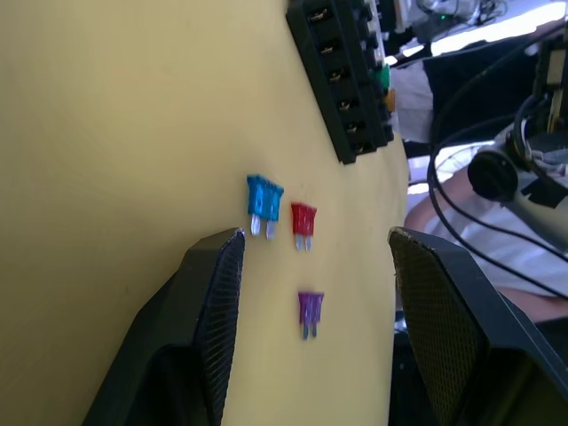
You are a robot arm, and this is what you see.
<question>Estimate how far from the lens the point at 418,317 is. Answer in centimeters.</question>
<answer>~7.9 cm.</answer>
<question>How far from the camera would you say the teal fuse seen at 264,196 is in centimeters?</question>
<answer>~12.6 cm.</answer>
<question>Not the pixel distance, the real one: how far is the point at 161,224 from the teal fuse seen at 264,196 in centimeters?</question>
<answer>~4.8 cm.</answer>
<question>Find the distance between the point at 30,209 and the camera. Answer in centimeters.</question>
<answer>~6.1 cm.</answer>
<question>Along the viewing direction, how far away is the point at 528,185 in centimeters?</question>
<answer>~37.1 cm.</answer>
